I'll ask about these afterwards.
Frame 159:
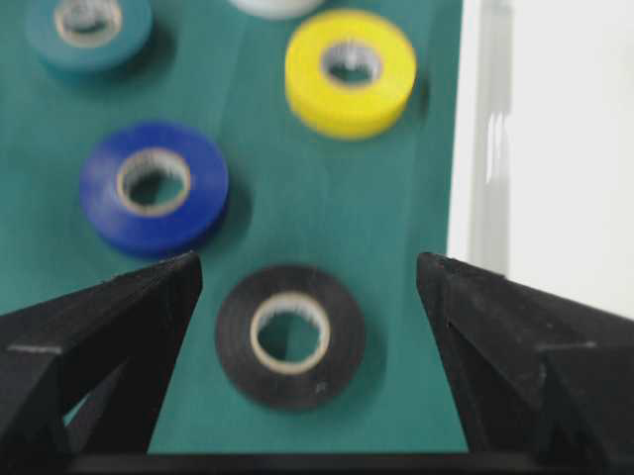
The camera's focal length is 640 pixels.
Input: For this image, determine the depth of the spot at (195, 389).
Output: 11.9 in
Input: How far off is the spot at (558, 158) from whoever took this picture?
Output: 14.4 in
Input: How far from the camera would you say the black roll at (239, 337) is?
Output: 11.6 in
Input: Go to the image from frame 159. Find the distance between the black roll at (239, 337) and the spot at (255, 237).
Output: 2.5 in
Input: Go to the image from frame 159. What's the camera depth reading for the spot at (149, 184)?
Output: 13.6 in
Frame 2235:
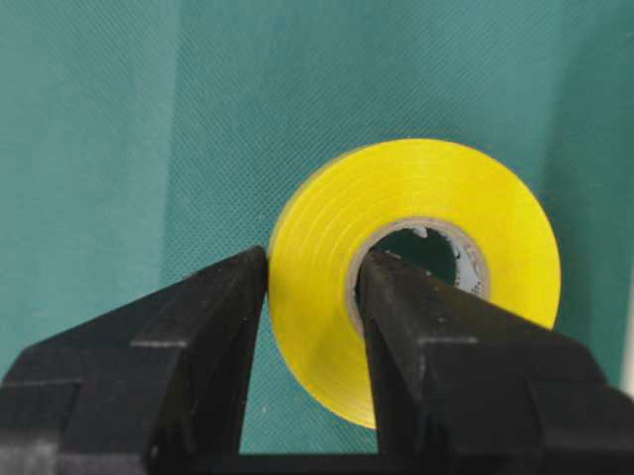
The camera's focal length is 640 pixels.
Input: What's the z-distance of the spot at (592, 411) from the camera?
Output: 3.0 in
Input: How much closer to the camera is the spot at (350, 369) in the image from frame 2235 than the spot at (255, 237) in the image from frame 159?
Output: 7.3 in
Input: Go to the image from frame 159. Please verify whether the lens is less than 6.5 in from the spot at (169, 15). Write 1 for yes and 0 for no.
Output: 0
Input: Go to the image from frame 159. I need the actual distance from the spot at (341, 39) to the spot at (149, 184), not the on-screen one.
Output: 5.5 in
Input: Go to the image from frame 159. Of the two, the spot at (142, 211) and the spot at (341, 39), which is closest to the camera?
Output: the spot at (142, 211)
